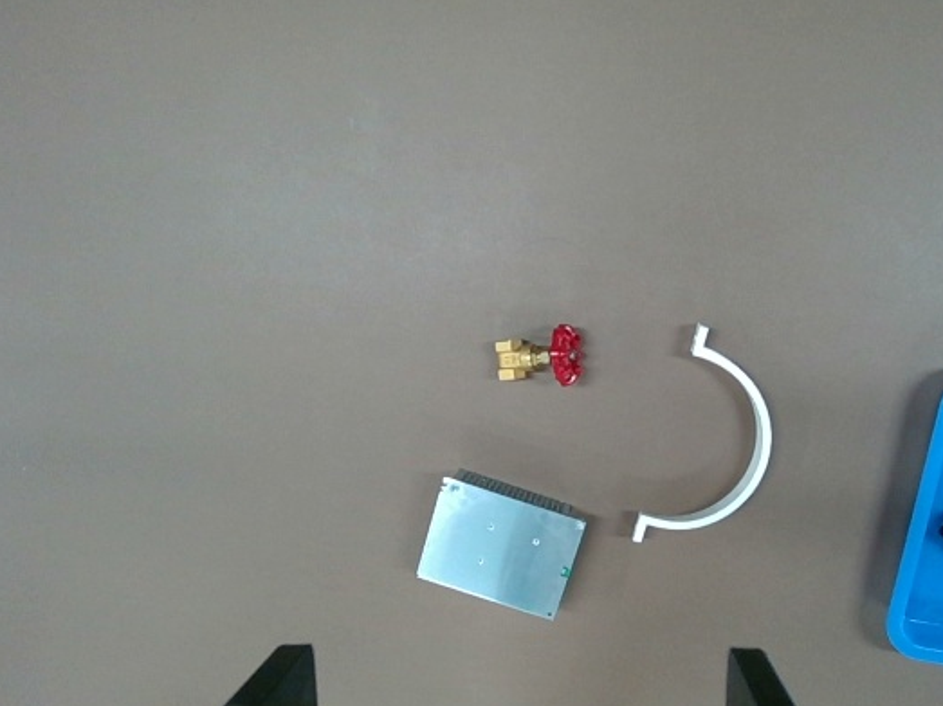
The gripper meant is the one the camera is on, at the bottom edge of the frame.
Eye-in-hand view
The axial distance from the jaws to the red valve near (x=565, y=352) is 41.9 centimetres.
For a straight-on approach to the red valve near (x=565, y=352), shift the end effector 1.0 centimetres to the right and 8.3 centimetres up.
